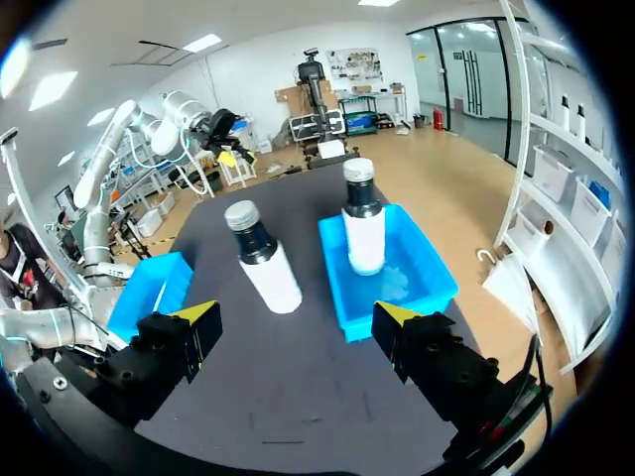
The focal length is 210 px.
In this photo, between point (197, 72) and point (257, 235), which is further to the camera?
point (197, 72)

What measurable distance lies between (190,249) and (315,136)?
323.1 cm

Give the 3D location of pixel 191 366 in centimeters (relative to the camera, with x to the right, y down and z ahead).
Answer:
(-4.6, 5.5, 6.3)

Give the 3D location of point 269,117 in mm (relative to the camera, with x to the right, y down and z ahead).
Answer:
(-722, -2283, 3693)

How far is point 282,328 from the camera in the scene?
1.050ft

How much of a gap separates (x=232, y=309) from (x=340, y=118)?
11.976 ft

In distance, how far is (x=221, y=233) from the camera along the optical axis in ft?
1.92

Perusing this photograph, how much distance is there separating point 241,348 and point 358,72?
4646 mm

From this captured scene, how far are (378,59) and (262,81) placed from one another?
2.42 meters

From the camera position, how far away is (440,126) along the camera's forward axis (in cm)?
312.2

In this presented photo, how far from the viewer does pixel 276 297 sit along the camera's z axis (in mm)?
314

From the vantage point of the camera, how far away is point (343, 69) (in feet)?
10.49

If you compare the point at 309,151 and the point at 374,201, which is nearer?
the point at 374,201

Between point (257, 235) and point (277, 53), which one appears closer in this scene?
point (257, 235)

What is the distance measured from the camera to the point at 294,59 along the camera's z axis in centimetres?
298.4

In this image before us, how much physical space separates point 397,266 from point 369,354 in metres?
0.17

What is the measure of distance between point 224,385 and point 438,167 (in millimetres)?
2741

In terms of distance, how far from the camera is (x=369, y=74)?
325.1 cm

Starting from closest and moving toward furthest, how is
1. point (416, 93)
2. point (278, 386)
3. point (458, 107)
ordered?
point (278, 386) < point (458, 107) < point (416, 93)

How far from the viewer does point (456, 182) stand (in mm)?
1784

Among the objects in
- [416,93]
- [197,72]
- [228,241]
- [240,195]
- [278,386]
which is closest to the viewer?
[278,386]

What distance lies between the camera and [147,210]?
2932mm

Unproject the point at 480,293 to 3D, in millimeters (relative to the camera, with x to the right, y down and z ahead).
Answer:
(1064, 371, 905)
